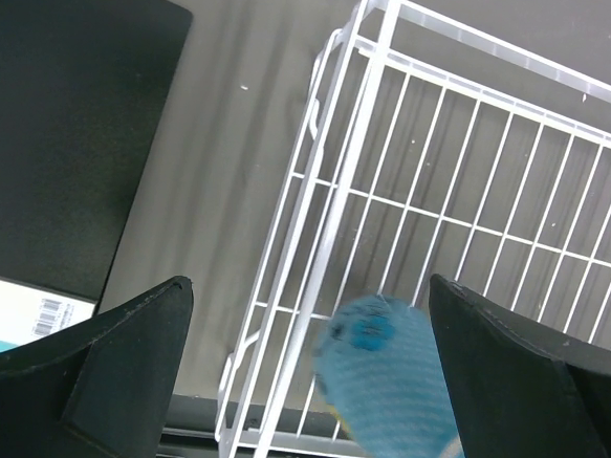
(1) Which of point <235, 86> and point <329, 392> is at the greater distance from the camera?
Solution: point <235, 86>
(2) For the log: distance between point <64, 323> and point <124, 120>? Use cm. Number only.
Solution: 13.5
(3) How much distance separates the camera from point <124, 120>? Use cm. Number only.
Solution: 26.1
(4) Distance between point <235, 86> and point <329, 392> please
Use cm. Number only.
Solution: 20.3
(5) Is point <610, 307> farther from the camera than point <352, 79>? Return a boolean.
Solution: true
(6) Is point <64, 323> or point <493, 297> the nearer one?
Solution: point <64, 323>
